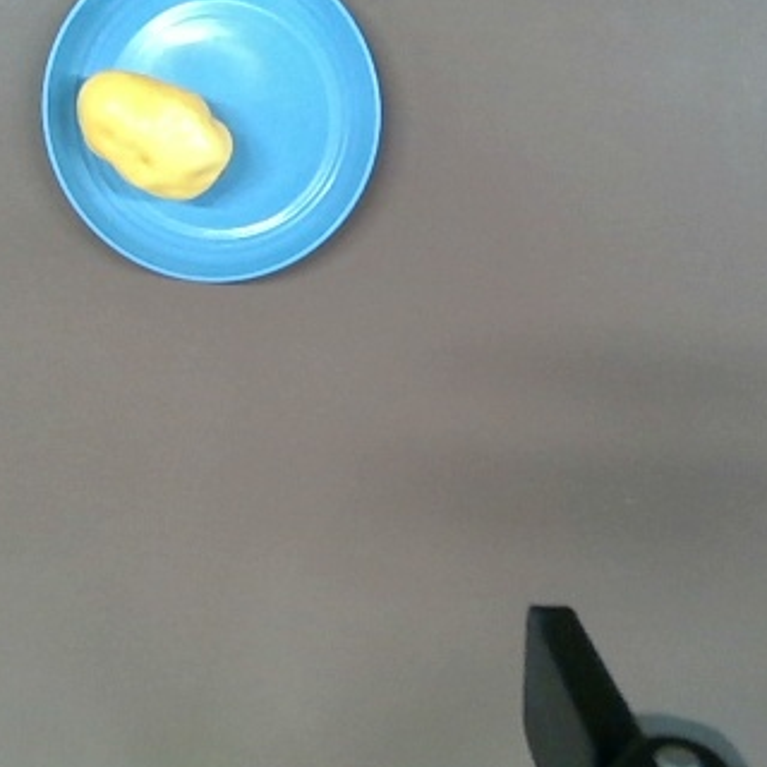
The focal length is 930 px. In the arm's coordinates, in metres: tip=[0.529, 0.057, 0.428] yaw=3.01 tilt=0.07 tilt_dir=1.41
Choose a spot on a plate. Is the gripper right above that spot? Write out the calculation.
Plate: pixel (224, 20)
Going straight down, the gripper lands at: (300, 259)
Error right in the picture: about -0.042 m
Error up in the picture: about 0.146 m
Picture right, in the arm's axes = (cos(yaw), sin(yaw)) = (cos(3.01), sin(3.01)) = (-0.991, 0.131)
Picture up, in the arm's axes = (-sin(yaw), cos(yaw)) = (-0.131, -0.991)
Move = error right * picture right + error up * picture up = -0.042 * (-0.991, 0.131) + 0.146 * (-0.131, -0.991) = (0.022, -0.150) m
Target = tip + move = (0.529, 0.057) + (0.022, -0.150) = (0.551, -0.093) m
Distance to move = sqrt(0.022^2 + (-0.150)^2) = 0.152 m
Lined up (within 0.02 m)? 0.152 >= 0.02, so no
